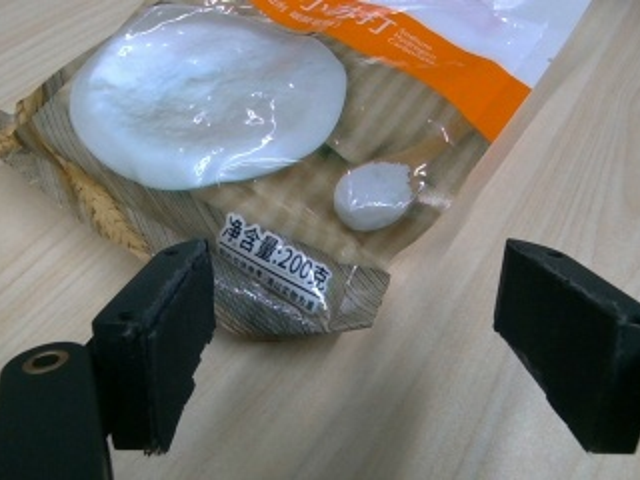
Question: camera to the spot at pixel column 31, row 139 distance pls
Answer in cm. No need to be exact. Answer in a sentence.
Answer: The distance from the camera to the spot at pixel column 31, row 139 is 14 centimetres.

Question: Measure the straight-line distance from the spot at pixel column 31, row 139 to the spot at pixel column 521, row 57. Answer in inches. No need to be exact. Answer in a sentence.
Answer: The distance from the spot at pixel column 31, row 139 to the spot at pixel column 521, row 57 is 7 inches.

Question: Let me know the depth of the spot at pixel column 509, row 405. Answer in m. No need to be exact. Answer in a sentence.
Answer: The camera is separated from the spot at pixel column 509, row 405 by 0.12 metres.

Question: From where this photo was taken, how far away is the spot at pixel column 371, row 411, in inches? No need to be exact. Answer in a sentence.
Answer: The z-distance from the camera to the spot at pixel column 371, row 411 is 5 inches.

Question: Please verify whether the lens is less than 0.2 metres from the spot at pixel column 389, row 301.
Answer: yes

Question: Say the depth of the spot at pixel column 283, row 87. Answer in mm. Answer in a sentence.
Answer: The camera is separated from the spot at pixel column 283, row 87 by 143 millimetres.

